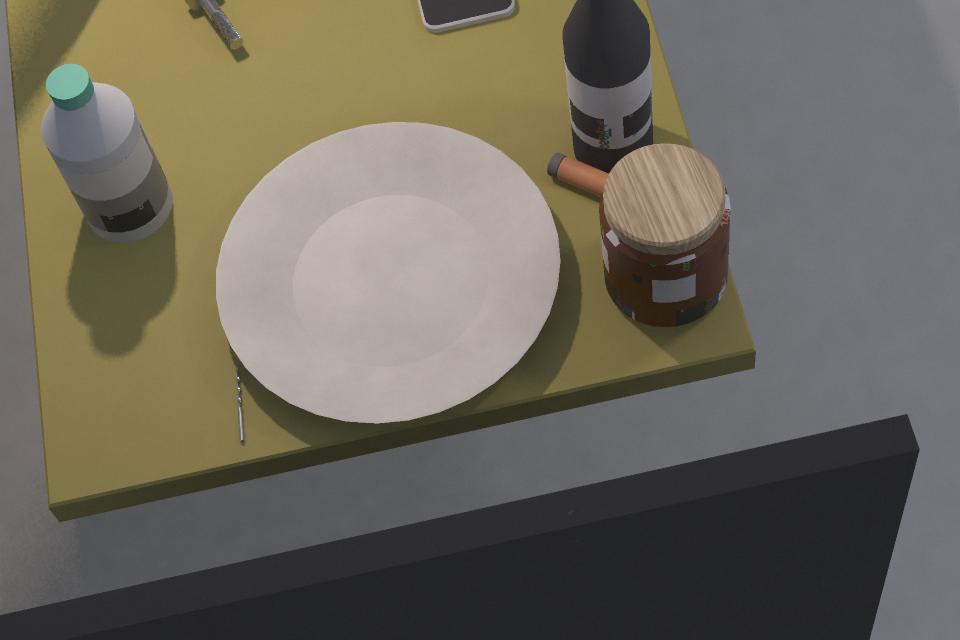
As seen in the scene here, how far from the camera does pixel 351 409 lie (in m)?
1.276

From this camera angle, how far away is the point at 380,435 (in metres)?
1.289

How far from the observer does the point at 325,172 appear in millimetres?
1379

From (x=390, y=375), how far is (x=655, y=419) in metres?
0.707

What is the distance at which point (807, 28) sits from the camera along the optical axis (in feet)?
7.156

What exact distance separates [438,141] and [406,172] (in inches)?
1.31

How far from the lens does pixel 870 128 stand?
2.106 m

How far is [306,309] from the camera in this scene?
1.336 meters

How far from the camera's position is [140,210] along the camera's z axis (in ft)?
4.450

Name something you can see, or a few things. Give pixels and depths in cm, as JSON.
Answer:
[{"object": "jar", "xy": [665, 235], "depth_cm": 120.9}]

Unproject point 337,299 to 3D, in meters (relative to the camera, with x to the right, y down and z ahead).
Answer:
(-0.104, -0.015, 1.337)

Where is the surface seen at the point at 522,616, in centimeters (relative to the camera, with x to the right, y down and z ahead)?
(2.3, 16.1, 99.5)

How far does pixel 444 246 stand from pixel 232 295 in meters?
0.159

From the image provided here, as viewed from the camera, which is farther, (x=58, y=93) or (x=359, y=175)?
(x=359, y=175)

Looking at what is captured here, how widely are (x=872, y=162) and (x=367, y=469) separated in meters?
0.670

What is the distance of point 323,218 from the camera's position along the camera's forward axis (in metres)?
1.371

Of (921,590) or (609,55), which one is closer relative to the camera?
(609,55)

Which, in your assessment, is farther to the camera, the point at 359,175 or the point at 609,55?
the point at 359,175
